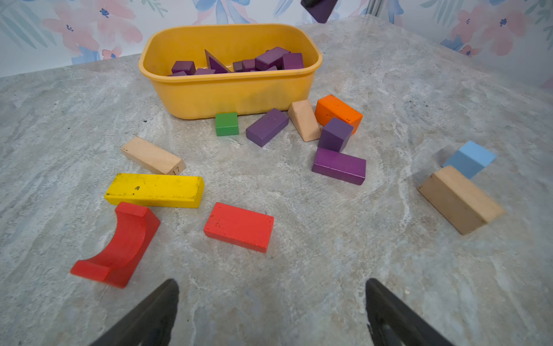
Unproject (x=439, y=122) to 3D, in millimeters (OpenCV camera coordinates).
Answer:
(261, -77, 303)

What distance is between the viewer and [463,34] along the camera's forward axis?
0.494 metres

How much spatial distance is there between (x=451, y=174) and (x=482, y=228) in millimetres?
61

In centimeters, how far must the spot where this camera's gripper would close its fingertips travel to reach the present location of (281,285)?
8.0

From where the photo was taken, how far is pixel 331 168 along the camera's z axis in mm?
223

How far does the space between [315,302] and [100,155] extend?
289 millimetres

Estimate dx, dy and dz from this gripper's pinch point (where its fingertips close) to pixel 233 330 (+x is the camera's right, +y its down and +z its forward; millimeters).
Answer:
(-30, 60, 52)

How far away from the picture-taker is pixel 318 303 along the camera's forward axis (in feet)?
0.521

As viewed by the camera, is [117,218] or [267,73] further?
[267,73]

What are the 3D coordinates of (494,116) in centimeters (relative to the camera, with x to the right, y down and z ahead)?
(36.6, -9.1, 31.9)

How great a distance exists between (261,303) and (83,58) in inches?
21.48

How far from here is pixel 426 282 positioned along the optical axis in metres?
0.171

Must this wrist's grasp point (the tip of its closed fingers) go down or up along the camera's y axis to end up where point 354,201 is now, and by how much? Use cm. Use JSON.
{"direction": "up", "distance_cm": 2.3}

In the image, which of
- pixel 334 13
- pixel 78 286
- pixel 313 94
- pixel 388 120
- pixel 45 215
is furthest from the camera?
pixel 334 13

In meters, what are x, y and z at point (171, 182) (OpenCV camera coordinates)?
(-0.106, 0.006, 0.203)

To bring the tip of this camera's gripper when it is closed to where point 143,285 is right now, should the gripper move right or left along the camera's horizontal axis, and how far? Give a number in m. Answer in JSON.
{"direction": "left", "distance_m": 0.108}

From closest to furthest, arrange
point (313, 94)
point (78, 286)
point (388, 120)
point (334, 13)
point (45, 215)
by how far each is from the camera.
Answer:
point (78, 286) → point (45, 215) → point (388, 120) → point (313, 94) → point (334, 13)

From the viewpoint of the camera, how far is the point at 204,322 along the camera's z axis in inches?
5.87

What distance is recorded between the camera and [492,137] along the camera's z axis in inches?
11.30

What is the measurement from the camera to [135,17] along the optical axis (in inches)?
15.50

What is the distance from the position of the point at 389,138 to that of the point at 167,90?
303 millimetres

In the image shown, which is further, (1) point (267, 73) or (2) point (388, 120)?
(2) point (388, 120)

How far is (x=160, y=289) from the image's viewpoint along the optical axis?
83 millimetres

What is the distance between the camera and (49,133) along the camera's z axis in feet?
0.849

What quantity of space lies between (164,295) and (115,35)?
1.715 feet

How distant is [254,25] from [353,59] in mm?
224

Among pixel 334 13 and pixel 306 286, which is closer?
pixel 306 286
